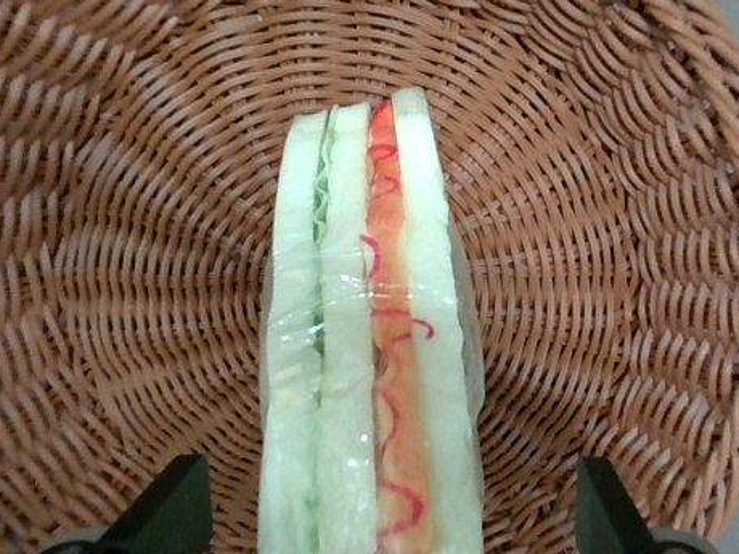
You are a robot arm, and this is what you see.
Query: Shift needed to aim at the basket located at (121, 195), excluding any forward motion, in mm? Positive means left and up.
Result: [+107, +67]
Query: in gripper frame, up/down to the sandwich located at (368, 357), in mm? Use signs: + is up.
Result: +33
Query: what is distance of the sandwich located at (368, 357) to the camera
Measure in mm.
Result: 149
